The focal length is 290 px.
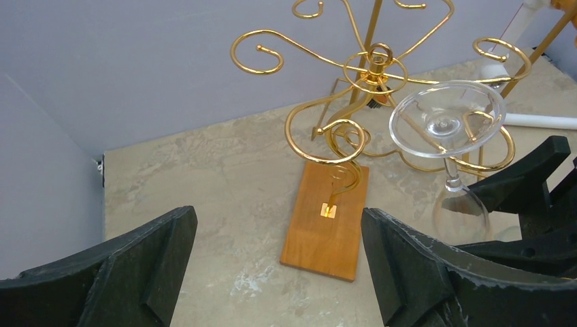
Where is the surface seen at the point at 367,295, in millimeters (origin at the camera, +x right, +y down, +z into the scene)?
(119, 205, 459)

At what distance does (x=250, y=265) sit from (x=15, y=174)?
34.7 cm

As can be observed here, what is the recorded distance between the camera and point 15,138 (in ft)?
1.33

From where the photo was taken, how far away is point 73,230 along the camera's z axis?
46.2 centimetres

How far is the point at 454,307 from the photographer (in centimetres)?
6.6

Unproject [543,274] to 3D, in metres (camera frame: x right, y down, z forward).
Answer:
(0.194, 0.084, 0.224)

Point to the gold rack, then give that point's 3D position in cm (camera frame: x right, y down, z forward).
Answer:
(371, 65), at (6.9, -8.7, 25.6)

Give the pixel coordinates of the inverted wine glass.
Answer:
[457,204]

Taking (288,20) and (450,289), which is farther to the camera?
(288,20)

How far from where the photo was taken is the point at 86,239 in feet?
1.60

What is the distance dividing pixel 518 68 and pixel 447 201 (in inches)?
27.71

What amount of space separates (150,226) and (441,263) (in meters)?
0.10

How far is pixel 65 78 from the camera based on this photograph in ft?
1.51

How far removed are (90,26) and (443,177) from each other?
647mm

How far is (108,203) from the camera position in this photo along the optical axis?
53.8cm

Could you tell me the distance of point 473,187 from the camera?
0.968ft

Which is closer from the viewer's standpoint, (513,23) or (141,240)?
(141,240)

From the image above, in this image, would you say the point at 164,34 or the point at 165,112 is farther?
the point at 165,112

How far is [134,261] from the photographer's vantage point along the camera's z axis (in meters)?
0.09
